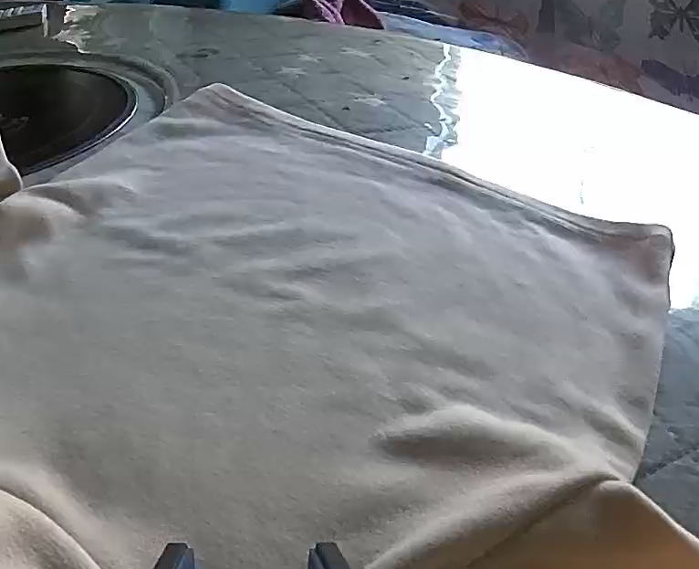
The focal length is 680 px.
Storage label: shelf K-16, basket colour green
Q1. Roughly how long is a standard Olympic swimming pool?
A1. 50 metres

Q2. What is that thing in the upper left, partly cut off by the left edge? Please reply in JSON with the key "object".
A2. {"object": "dark round item with a raised rim"}

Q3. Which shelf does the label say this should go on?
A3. Shelf K-16

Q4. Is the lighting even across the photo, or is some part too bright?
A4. It's uneven, with a strong white glare at the upper right.

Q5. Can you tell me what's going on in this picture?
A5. A cream-coloured garment is spread out on a shiny covered surface, with two gripper tips showing at the bottom edge and a dark round object at the upper left.

Q6. Looking at this photo, is pixel (549, 395) or pixel (172, 205) farther from where the picture was taken?
A6. Pixel (172, 205)

Q7. Find the distance between the cream long-sleeved shirt seen at (231, 314) and the camera. Roughly is fine.
A7. 25 cm

